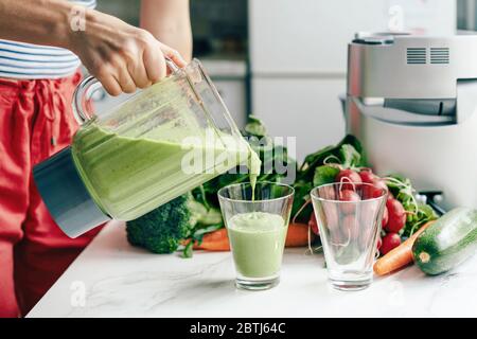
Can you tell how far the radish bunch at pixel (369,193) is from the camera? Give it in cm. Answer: It's about 139.8 cm away.
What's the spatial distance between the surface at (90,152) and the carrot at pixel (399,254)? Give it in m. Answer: Close to 0.393 m.
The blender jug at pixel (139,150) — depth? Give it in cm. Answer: 126.1 cm or so.
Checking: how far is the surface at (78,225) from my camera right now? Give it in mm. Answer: It's 1328 mm away.
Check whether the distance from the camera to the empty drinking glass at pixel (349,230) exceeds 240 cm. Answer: no
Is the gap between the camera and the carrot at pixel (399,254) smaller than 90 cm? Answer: no
